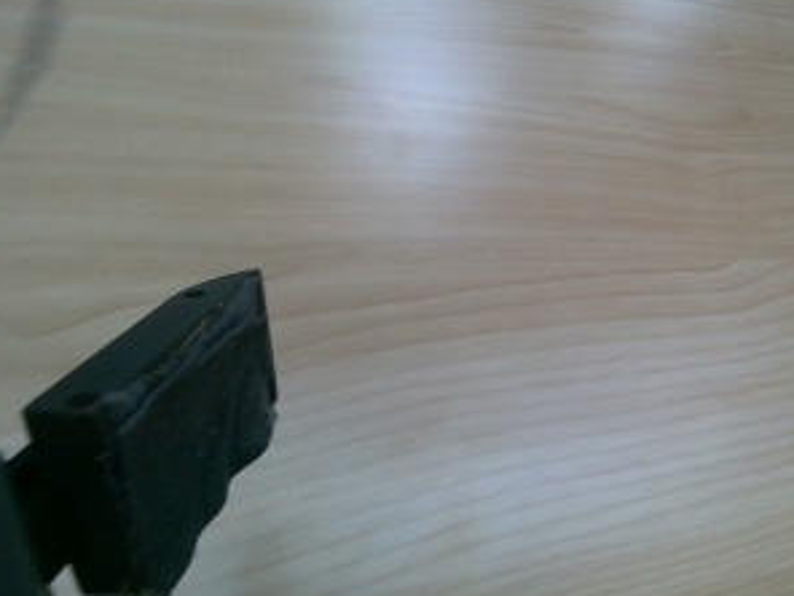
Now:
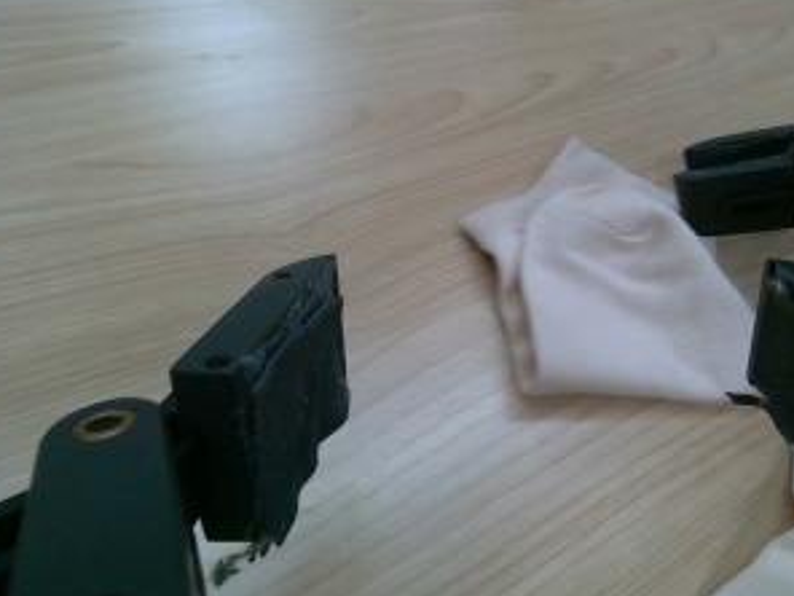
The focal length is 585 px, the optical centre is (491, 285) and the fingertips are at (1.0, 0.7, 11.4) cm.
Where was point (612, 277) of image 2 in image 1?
out of view
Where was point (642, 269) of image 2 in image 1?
out of view
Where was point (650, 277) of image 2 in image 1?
out of view
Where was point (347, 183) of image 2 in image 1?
[742, 156]
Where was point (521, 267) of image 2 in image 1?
out of view
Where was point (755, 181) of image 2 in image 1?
out of view
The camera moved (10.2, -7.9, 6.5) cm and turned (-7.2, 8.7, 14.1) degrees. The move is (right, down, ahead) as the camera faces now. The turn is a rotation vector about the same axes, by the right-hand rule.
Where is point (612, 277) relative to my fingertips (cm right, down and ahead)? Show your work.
Same point in image 1: out of view, so can't triangulate
Estimated depth ≈ 19.6 cm
Right of the camera = (x − centre x) × depth / focal length = (612 − 491) × 19.6 / 585 = 4.1 cm
Down from the camera = (y − centre y) × depth / focal length = (277 − 285) × 19.6 / 585 = -0.3 cm
From the fingertips = (right, down, depth) − fingertips = (4.1, -0.3, 19.6) − (1.0, 0.7, 11.4) = (3.1, -1.0, 8.2) cm
Would closing now pinch that exact spot? no
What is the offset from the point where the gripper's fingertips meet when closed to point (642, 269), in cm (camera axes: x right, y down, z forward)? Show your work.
Same point in image 1: out of view, so can't triangulate
Estimated depth ≈ 19.8 cm
Right of the camera = (x − centre x) × depth / focal length = (642 − 491) × 19.8 / 585 = 5.1 cm
Down from the camera = (y − centre y) × depth / focal length = (269 − 285) × 19.8 / 585 = -0.5 cm
From the fingertips = (right, down, depth) − fingertips = (5.1, -0.5, 19.8) − (1.0, 0.7, 11.4) = (4.1, -1.2, 8.4) cm
Would closing now pinch that exact spot? no
